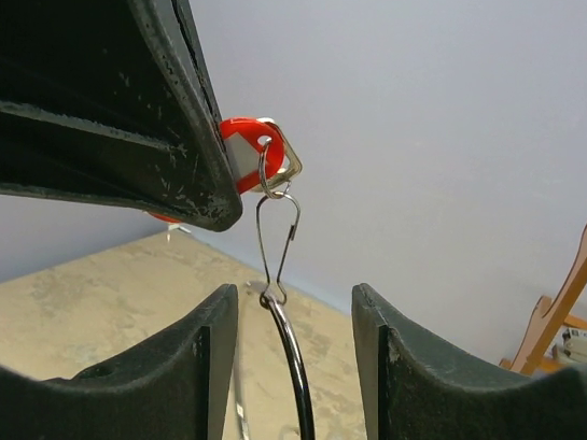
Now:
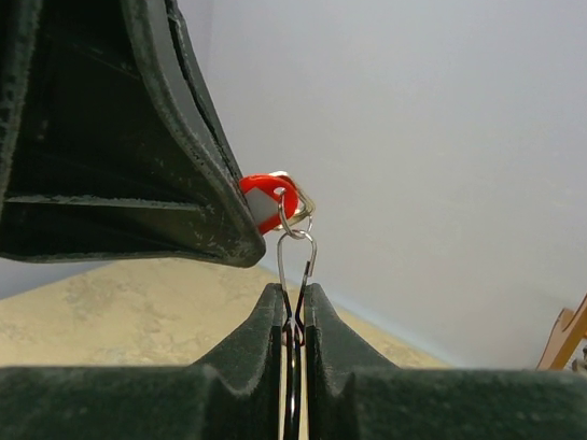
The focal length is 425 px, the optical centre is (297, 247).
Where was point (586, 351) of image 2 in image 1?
[566, 336]
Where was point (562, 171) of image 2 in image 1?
[539, 160]
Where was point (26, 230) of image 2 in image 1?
moved
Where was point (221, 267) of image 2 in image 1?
[197, 259]
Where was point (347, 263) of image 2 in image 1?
[326, 255]
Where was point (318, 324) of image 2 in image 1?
on the gripper
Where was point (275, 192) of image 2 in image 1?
[259, 141]
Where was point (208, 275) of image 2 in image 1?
[183, 270]
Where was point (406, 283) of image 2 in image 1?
[385, 275]
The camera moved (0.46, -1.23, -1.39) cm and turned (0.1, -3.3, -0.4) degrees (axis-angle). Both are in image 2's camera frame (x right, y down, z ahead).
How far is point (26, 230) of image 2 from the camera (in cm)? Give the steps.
Match in image 1: it moved, so can't triangulate
Depth ≈ 10.6 cm
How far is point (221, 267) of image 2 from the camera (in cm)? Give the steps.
Match in image 1: (197, 259)
Lens distortion: small
Corrected for the turn = (197, 259) rotated by (-0.1, 3.3, 0.4) degrees = (222, 259)
Shift in y = 259 − 267 = -8 px, too small to triangulate
Depth ≈ 82.1 cm
